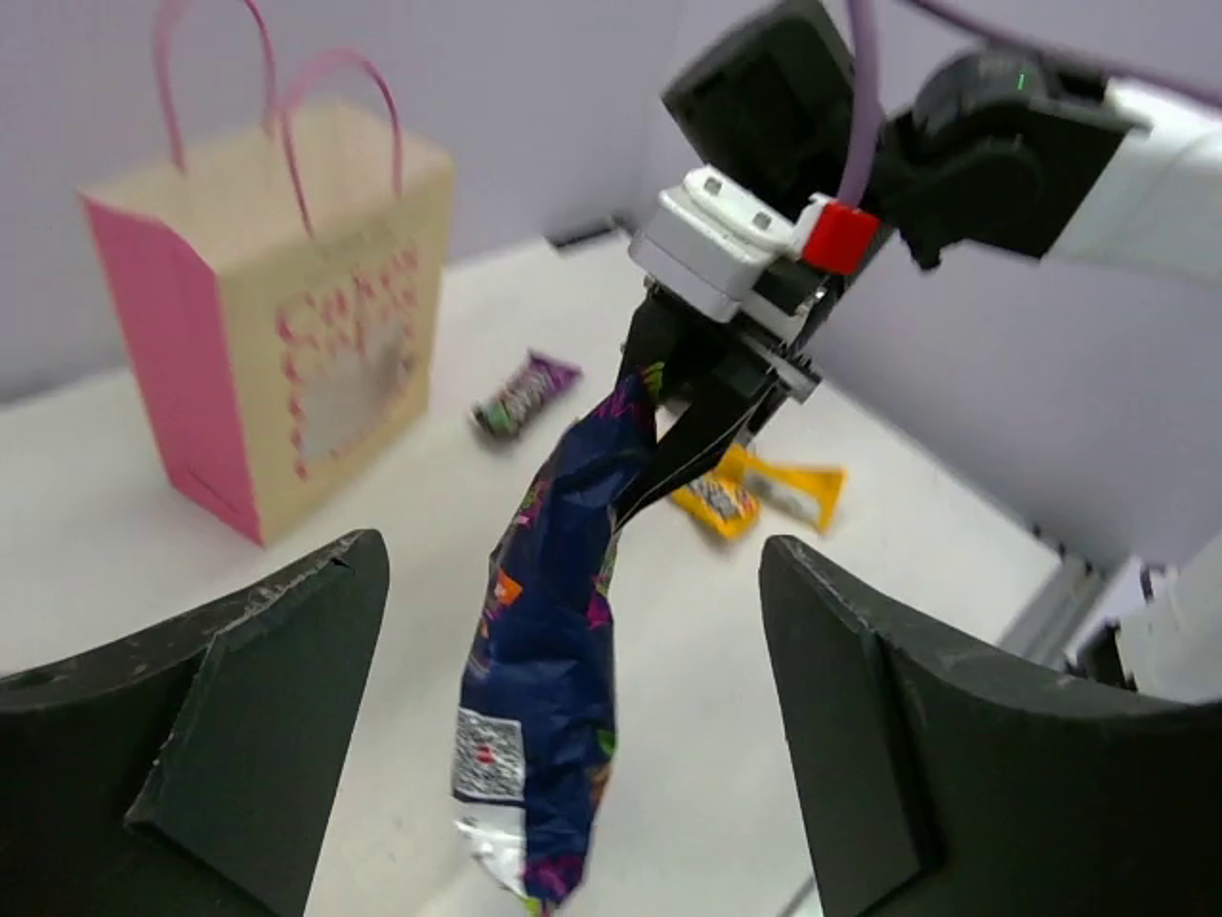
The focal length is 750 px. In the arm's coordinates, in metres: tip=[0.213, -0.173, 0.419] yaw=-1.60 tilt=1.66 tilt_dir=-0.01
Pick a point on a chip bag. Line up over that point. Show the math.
Chip bag: pixel (537, 702)
Going straight down, the gripper lands at: (485, 852)
Offset right in the image ≈ 0.012 m
Offset up in the image ≈ 0.044 m
Image right, in the arm's axes = (cos(yaw), sin(yaw)) = (cos(-1.60), sin(-1.60)) = (-0.029, -1.000)
Image up, in the arm's axes = (-sin(yaw), cos(yaw)) = (1.000, -0.029)
Move = offset right * image right + offset up * image up = 0.012 * (-0.029, -1.000) + 0.044 * (1.000, -0.029) = (0.044, -0.013) m
Target = tip + move = (0.213, -0.173) + (0.044, -0.013) = (0.257, -0.186) m
Length of the move = sqrt(0.044^2 + (-0.013)^2) = 0.046 m
Lined up to begin with (within 0.02 m)? 0.046 >= 0.02, so no
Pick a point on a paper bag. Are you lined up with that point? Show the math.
Paper bag: pixel (273, 262)
Going straight down, the gripper lands at: (485, 852)
Offset right in the image ≈ -0.161 m
Offset up in the image ≈ 0.298 m
Image right, in the arm's axes = (cos(yaw), sin(yaw)) = (cos(-1.60), sin(-1.60)) = (-0.029, -1.000)
Image up, in the arm's axes = (-sin(yaw), cos(yaw)) = (1.000, -0.029)
Move = offset right * image right + offset up * image up = -0.161 * (-0.029, -1.000) + 0.298 * (1.000, -0.029) = (0.303, 0.152) m
Target = tip + move = (0.213, -0.173) + (0.303, 0.152) = (0.516, -0.021) m
Length of the move = sqrt(0.303^2 + 0.152^2) = 0.339 m
Lined up (within 0.02 m)? 0.339 >= 0.02, so no
